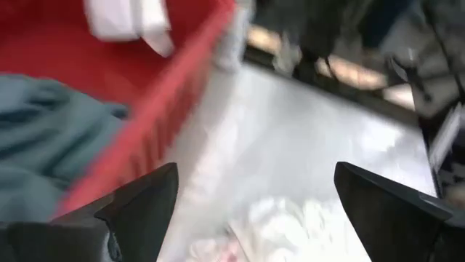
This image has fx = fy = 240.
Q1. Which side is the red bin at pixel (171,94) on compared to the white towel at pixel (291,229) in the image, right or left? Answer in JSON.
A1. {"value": "left"}

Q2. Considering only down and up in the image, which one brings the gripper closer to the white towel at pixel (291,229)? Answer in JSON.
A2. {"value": "down"}

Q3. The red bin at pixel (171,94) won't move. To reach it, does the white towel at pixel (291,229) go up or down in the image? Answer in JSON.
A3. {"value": "up"}

